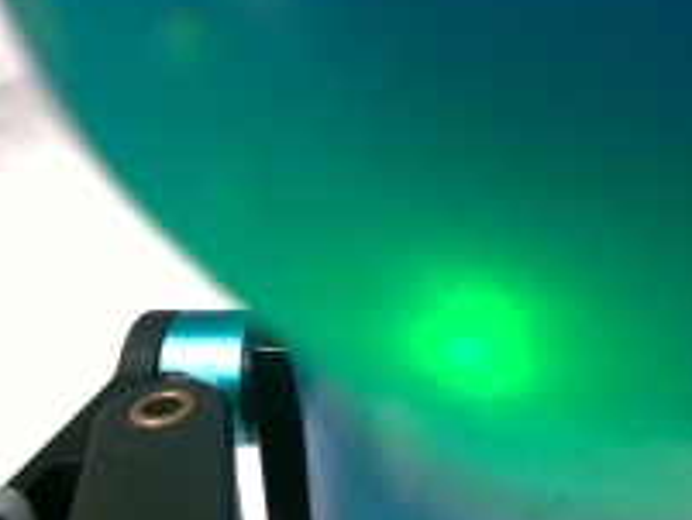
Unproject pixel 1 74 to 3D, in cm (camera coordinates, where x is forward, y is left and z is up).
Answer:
(40.7, 17.5, 9.6)

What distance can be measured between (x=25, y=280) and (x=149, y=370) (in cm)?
22.9

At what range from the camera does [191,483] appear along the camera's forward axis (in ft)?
0.21

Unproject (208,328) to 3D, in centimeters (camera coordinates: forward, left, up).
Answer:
(9.4, 1.6, -0.8)

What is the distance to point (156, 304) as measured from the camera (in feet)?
0.92

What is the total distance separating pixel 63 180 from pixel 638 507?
12.53 inches

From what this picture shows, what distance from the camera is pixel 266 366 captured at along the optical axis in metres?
0.09

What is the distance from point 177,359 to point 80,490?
0.03 meters

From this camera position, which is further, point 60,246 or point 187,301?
point 60,246

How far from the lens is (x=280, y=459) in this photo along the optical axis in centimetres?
9.4

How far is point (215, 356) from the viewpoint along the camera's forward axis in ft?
0.30

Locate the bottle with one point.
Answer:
(666, 125)

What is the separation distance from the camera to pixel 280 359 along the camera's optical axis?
91mm

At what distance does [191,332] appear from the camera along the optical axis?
94 mm

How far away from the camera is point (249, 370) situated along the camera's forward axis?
0.298ft

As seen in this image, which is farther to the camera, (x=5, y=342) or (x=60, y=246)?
(x=60, y=246)
